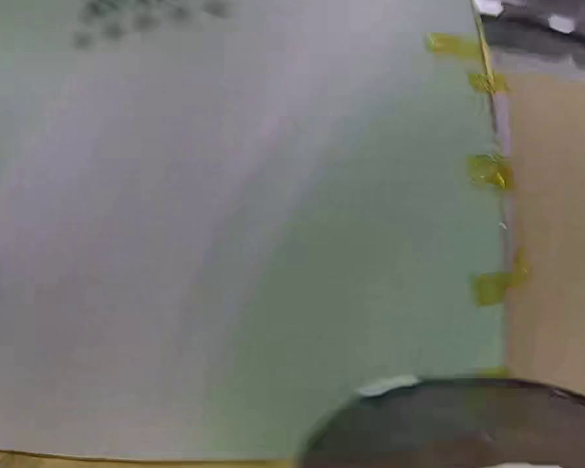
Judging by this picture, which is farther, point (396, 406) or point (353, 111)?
point (353, 111)

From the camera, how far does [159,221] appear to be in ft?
1.795

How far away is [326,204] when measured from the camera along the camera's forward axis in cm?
53.3

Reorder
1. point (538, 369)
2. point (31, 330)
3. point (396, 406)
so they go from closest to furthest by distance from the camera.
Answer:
point (396, 406) < point (538, 369) < point (31, 330)

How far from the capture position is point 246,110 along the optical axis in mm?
556

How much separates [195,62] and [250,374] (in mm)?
498

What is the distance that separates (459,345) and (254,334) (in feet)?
1.009

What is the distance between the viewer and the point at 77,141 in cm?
57.2

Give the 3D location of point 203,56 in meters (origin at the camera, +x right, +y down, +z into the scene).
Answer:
(-0.149, -0.294, 0.573)

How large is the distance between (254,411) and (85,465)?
1.098 ft

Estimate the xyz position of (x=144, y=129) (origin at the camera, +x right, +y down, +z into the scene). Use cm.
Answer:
(-23.5, -17.4, 56.5)

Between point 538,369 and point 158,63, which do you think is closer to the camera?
point 538,369

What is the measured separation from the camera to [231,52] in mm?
570

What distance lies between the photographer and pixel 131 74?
1.900 feet

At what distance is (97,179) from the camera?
0.562 metres

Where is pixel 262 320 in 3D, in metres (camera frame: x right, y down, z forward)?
(-0.045, 0.122, 0.523)

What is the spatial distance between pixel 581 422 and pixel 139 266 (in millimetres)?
632

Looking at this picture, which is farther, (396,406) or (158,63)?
(158,63)

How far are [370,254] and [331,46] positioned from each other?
337 mm

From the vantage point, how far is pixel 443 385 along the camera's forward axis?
0.414 m

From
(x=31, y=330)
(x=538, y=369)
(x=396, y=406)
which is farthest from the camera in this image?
(x=31, y=330)

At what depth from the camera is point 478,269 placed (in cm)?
50.7

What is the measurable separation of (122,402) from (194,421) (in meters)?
0.128
